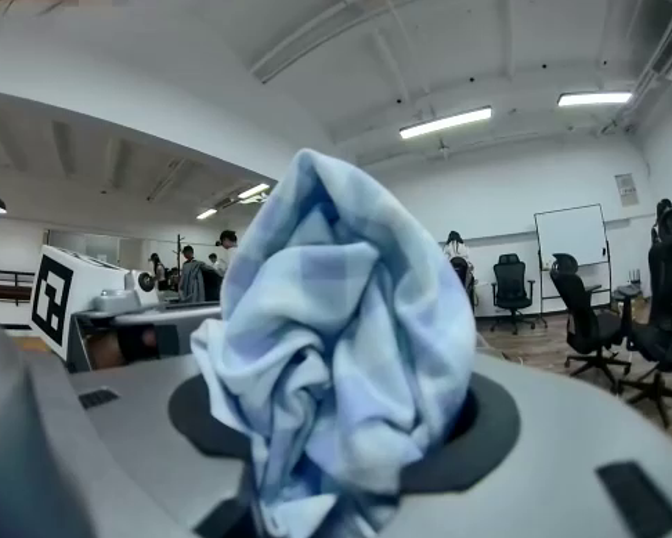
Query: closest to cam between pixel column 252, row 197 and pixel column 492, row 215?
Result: Pixel column 492, row 215.
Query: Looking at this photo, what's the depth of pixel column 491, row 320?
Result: Approx. 300 centimeters.
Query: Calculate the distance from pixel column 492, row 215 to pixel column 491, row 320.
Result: Approx. 178 centimeters.
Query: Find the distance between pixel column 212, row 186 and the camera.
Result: Approx. 449 centimeters.
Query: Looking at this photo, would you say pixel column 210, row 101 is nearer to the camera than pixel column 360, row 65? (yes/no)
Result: Yes.
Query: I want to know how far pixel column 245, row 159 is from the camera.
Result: Approx. 171 centimeters.
